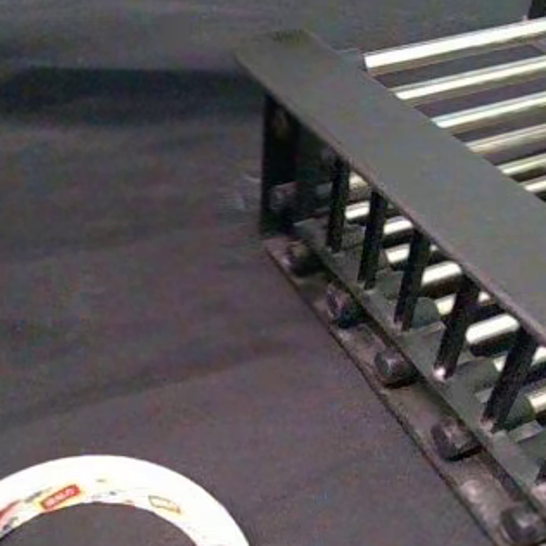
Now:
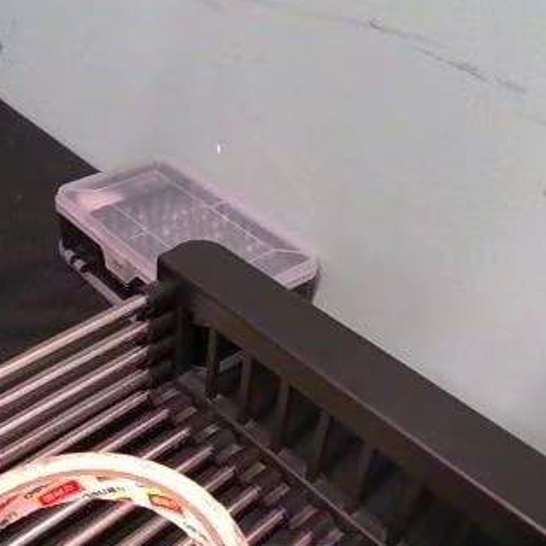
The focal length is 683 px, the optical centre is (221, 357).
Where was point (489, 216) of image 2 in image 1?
out of view
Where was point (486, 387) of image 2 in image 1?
out of view
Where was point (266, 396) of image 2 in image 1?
out of view
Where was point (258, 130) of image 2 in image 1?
out of view
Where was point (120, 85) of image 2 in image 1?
out of view
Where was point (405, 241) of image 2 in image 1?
out of view
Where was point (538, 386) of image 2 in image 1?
out of view
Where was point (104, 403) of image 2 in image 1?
out of view
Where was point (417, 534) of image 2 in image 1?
out of view
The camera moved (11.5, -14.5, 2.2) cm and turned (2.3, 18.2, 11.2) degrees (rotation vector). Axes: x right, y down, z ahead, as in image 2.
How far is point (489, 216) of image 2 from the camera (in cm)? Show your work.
Same point in image 1: out of view, so can't triangulate
Depth by eye ~ 30.3 cm
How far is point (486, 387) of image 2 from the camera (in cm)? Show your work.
Same point in image 1: out of view, so can't triangulate
Depth by eye ~ 34.4 cm
